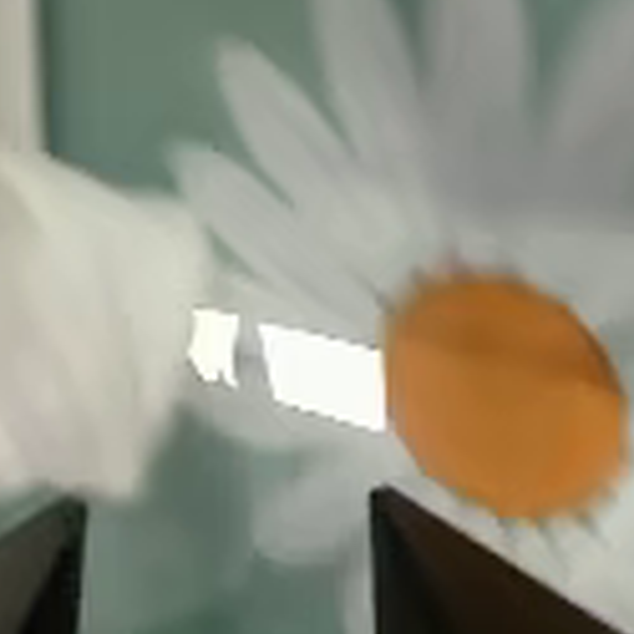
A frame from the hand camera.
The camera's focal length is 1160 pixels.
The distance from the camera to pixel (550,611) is 6 inches.
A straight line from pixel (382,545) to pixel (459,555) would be 1 inch long.
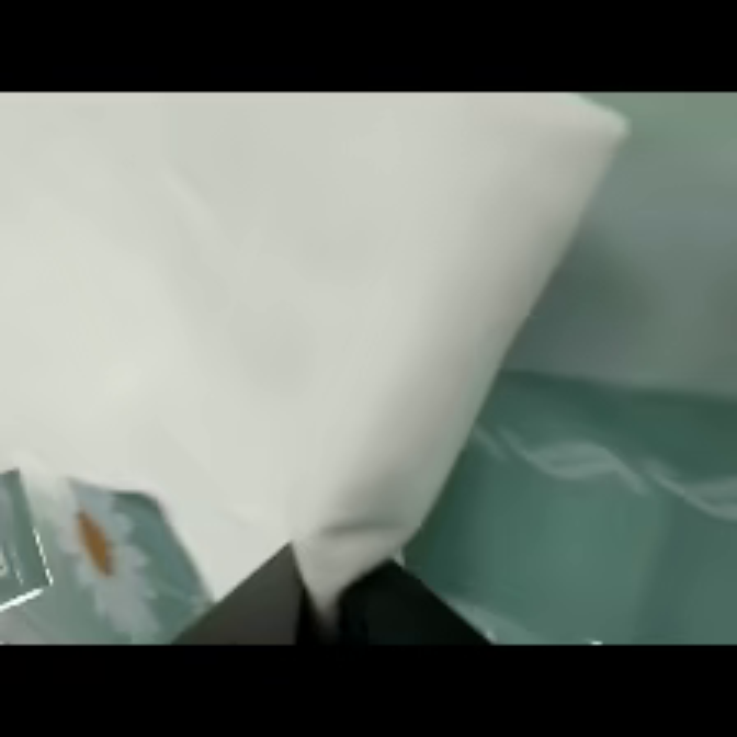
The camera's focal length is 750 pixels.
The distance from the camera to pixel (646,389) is 6 inches.
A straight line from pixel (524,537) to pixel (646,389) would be 2 inches long.
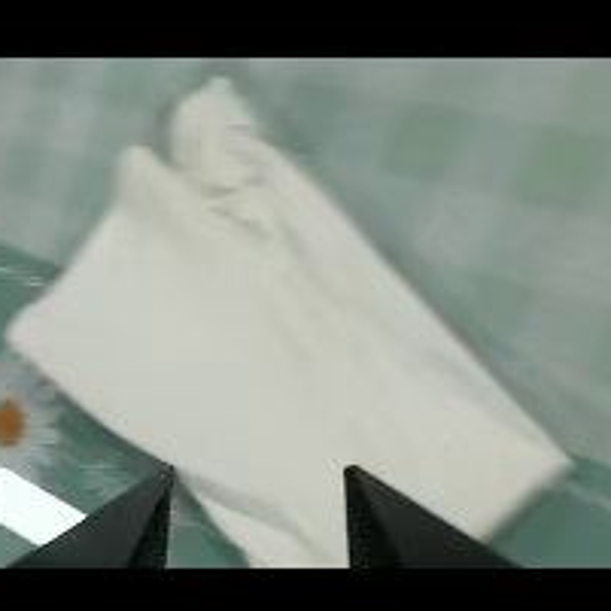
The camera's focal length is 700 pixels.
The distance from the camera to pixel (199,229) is 19 inches.
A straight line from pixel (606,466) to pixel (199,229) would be 11 inches long.
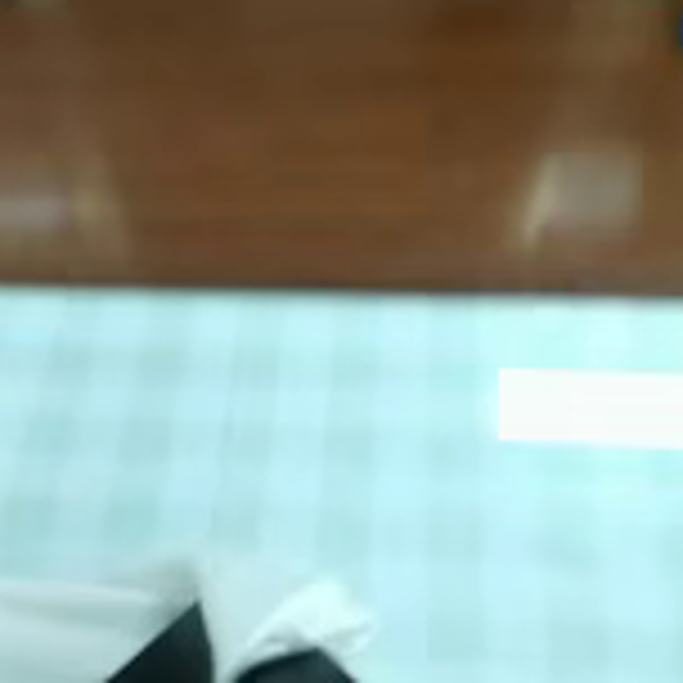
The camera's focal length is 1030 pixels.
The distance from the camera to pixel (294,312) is 34 inches.
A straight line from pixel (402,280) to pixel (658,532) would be 12 inches long.
